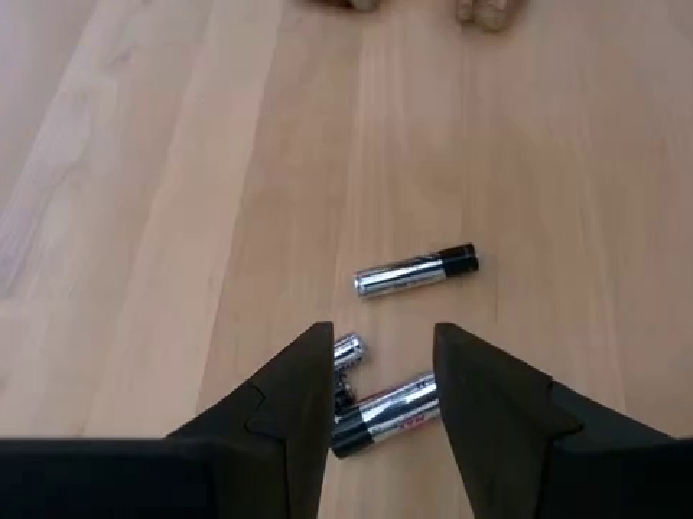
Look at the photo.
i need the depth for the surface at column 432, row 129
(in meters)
I'd say 0.192 m.
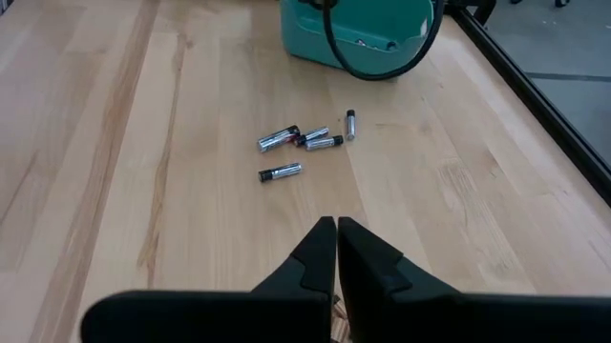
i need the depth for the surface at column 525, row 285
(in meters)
I'd say 0.280 m.
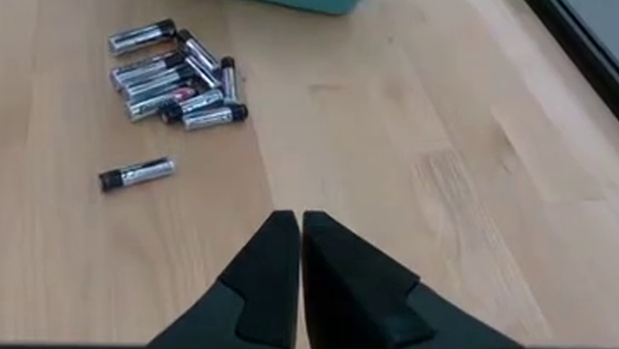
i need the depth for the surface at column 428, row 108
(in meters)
I'd say 0.418 m.
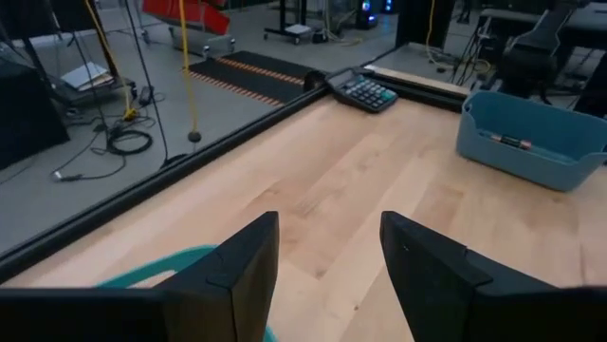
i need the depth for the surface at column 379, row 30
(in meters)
I'd say 4.994 m.
